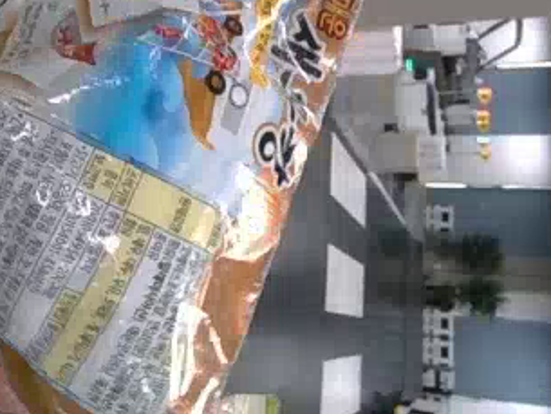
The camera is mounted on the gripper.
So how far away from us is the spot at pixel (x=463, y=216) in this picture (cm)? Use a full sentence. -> The z-distance from the camera to the spot at pixel (x=463, y=216) is 984.9 cm.
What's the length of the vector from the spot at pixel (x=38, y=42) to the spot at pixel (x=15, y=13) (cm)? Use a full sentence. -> As the crow flies, the spot at pixel (x=38, y=42) to the spot at pixel (x=15, y=13) is 1.3 cm.
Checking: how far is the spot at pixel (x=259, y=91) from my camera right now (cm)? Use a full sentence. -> From the viewpoint of this photo, the spot at pixel (x=259, y=91) is 16.4 cm away.
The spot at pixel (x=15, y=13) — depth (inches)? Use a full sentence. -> The range from the camera to the spot at pixel (x=15, y=13) is 6.4 in.
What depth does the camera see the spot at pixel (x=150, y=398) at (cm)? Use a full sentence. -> From the viewpoint of this photo, the spot at pixel (x=150, y=398) is 15.3 cm away.
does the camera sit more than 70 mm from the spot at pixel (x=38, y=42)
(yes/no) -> Yes
